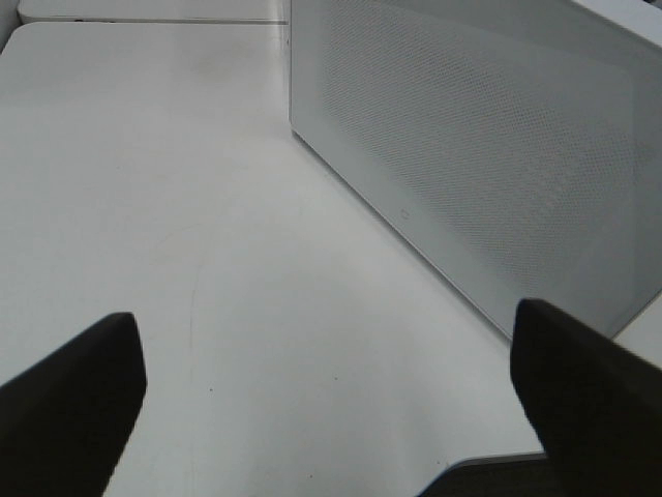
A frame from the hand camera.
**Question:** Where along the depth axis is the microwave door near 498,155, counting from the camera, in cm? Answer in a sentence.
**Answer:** From the viewpoint of this photo, the microwave door near 498,155 is 33.0 cm away.

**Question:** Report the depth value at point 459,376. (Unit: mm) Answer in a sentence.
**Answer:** Seen from the camera, point 459,376 lies at a depth of 391 mm.

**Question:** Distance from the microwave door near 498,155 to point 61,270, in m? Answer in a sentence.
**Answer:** In the real scene, point 61,270 and the microwave door near 498,155 are separated by 0.360 m, point to point.

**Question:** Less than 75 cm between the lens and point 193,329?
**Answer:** yes

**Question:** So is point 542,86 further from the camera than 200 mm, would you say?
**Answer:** yes

